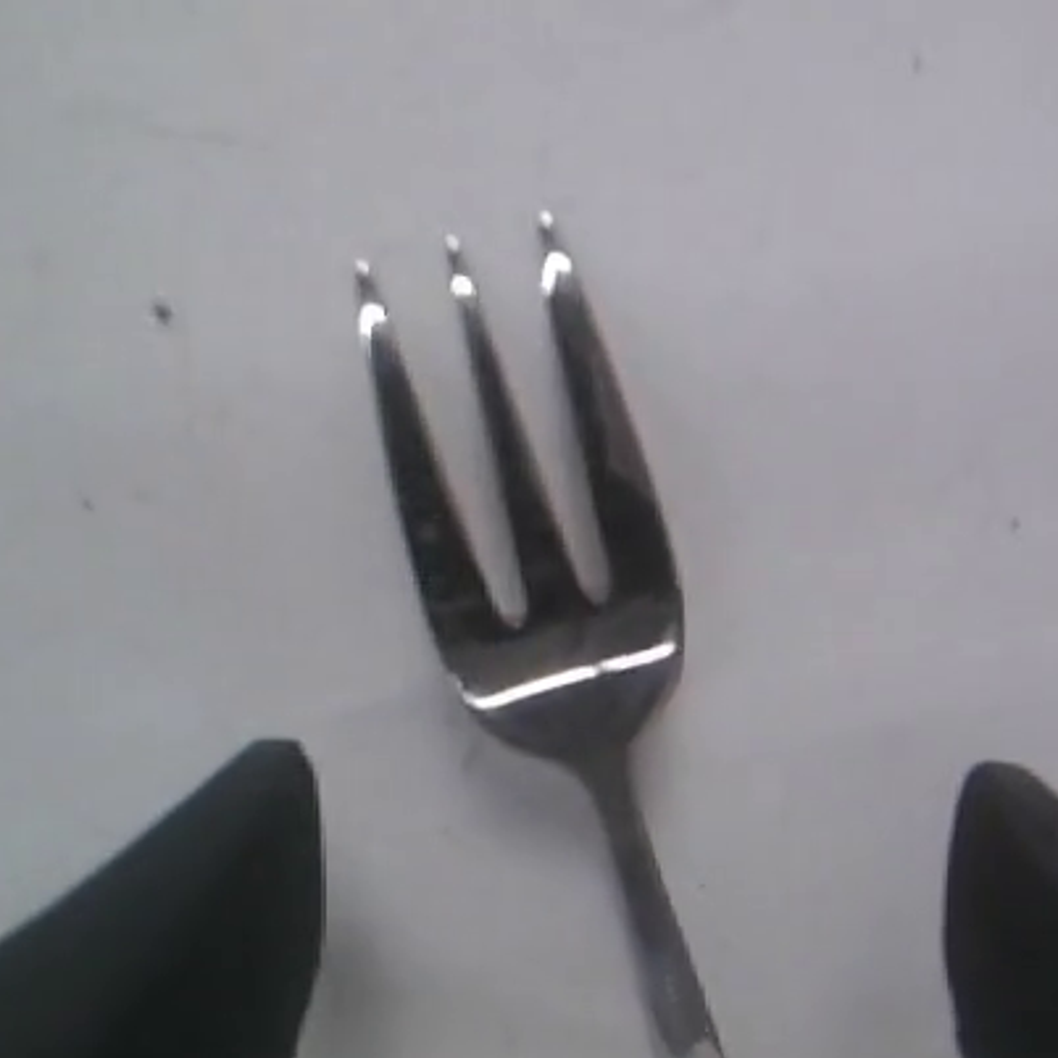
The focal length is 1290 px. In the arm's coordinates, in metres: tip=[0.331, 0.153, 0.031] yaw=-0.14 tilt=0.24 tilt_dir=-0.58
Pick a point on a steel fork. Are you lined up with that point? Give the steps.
Steel fork: pixel (535, 582)
Where the gripper would land: (605, 771)
Error right in the image ≈ -0.007 m
Error up in the image ≈ 0.022 m
Image right, in the arm's axes = (cos(yaw), sin(yaw)) = (cos(-0.14), sin(-0.14)) = (0.990, -0.140)
Image up, in the arm's axes = (-sin(yaw), cos(yaw)) = (0.140, 0.990)
Move = error right × image right + error up × image up = -0.007 × (0.990, -0.140) + 0.022 × (0.140, 0.990) = (-0.004, 0.023) m
Target = tip + move = (0.331, 0.153) + (-0.004, 0.023) = (0.327, 0.176) m
Length of the move = √((-0.004)² + 0.023²) = 0.023 m
Lined up (within 0.02 m)? 0.023 ≥ 0.02, so no
